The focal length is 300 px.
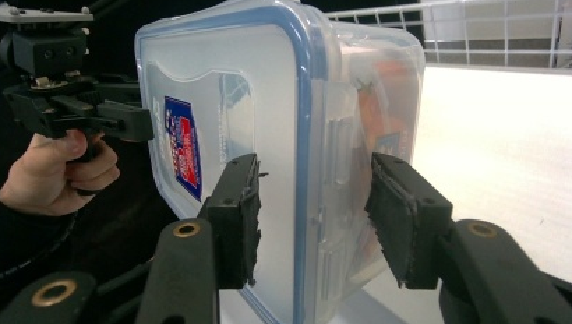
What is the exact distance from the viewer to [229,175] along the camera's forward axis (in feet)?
0.29

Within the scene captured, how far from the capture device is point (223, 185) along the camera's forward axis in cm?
8.2

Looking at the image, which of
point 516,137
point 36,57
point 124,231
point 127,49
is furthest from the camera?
point 124,231

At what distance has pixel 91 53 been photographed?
1.02m

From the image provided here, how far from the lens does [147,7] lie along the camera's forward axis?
3.459 feet

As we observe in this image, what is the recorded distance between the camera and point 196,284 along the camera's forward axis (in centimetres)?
5.2

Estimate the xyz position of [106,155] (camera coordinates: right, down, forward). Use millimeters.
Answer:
(-182, -6, 307)

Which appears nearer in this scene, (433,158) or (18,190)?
(18,190)

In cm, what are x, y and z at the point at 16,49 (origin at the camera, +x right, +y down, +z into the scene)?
(-21.2, -8.8, 23.8)

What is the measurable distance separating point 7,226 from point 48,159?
0.363ft

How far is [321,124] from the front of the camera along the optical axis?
0.09 m

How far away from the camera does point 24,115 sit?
0.775 feet

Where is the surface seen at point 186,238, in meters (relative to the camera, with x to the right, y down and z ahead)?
(-0.021, 0.016, 0.065)

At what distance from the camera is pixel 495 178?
0.36 m

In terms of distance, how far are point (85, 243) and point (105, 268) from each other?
145mm

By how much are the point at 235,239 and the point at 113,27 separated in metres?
1.20

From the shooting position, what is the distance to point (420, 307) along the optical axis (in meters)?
0.30

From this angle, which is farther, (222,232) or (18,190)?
(18,190)

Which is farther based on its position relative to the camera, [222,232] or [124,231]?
[124,231]

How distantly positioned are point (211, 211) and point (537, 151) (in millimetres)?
438

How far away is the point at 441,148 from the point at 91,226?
1253mm

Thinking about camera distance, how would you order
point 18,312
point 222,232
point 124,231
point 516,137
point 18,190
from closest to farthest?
point 18,312 < point 222,232 < point 18,190 < point 516,137 < point 124,231

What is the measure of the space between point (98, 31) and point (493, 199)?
117.9cm
